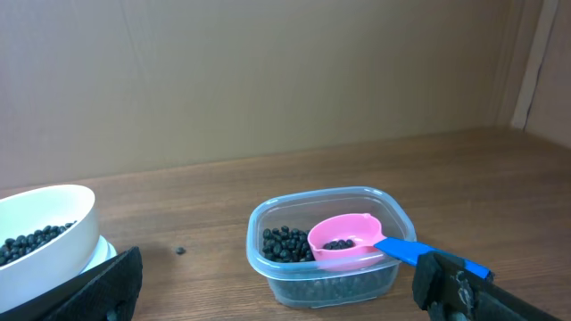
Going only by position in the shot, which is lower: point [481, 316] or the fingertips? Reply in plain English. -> In the shot, point [481, 316] appears lower than the fingertips.
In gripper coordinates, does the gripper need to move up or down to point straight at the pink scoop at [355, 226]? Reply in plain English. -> Move down.
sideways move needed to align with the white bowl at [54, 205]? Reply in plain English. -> It's 29.6 cm left.
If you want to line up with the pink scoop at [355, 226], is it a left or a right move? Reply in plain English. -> Pretty sure it's right.
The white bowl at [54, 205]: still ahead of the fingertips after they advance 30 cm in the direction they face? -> no
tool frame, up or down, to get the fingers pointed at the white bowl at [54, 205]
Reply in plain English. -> Go down.
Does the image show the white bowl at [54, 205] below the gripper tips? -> No.
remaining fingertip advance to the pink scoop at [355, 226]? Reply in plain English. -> Close to 18.8 cm.
